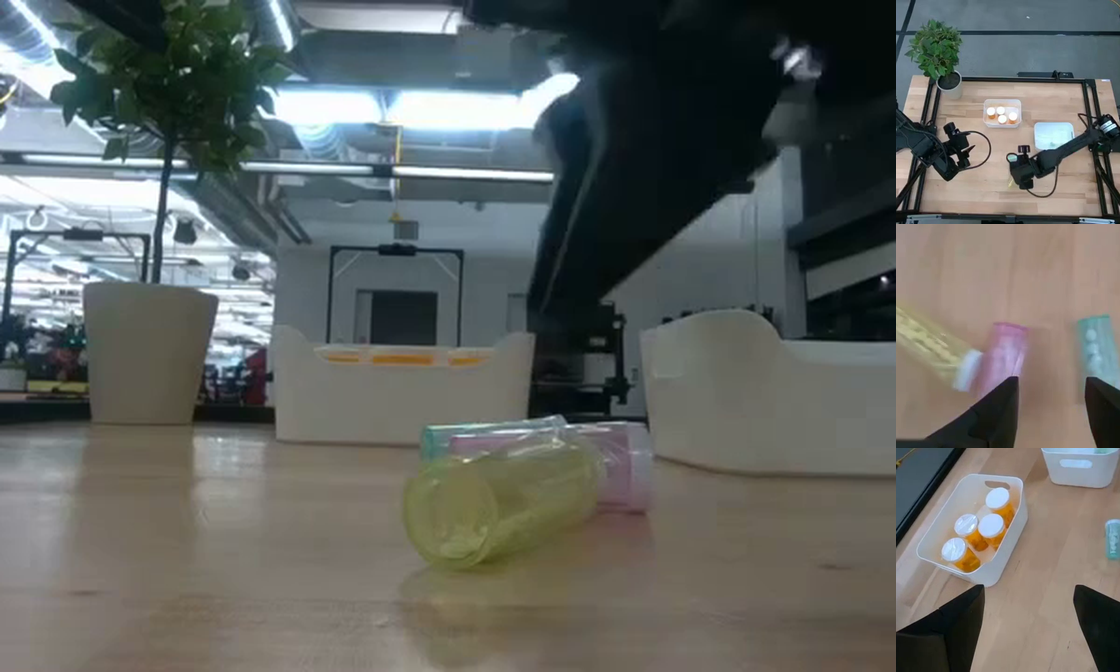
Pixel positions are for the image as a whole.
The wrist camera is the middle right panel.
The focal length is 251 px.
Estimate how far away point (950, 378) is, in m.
0.16
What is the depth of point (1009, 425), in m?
0.09
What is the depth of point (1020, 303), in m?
0.17
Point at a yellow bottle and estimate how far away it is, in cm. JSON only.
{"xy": [924, 346], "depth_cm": 16.0}
